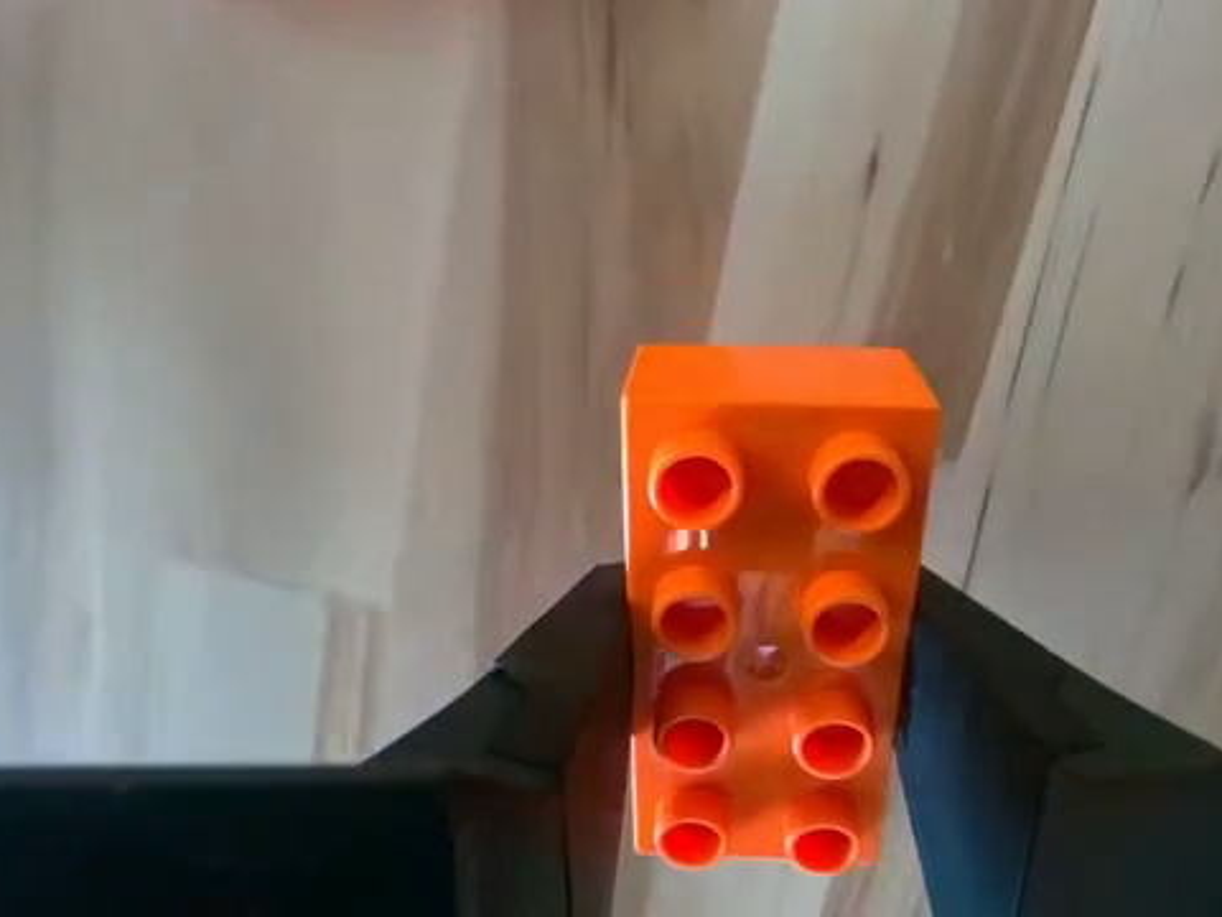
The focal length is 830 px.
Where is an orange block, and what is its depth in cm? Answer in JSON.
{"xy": [770, 635], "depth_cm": 8.9}
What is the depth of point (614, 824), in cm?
8.6
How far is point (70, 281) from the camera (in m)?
0.136
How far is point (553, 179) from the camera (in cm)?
12.7
